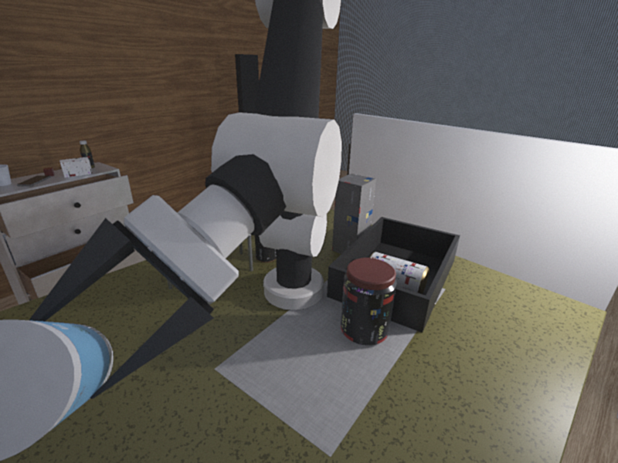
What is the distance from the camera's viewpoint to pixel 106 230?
0.869 feet

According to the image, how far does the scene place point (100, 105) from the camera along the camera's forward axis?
2.301 metres

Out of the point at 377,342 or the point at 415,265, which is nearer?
the point at 377,342

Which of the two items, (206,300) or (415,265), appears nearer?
(206,300)

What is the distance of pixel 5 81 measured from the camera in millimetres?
1887

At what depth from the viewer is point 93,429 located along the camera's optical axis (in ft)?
1.495

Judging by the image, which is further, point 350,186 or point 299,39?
point 350,186

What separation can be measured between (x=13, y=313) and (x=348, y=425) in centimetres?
65.4

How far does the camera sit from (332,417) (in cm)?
47.8

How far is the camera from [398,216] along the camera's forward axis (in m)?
1.250

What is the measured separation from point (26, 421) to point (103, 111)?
8.702 ft

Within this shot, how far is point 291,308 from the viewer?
2.219 ft

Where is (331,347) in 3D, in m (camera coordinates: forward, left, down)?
(0.595, -0.038, 0.201)

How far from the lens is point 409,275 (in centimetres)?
70.0

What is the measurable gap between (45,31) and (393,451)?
103.76 inches

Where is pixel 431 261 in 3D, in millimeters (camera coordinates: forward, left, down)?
(856, -304, 76)

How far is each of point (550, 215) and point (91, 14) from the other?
2.656 metres

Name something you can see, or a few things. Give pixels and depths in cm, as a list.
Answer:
- bottle (45,376): 17.2 cm
- box (352,210): 81.9 cm
- jar (368,301): 55.3 cm
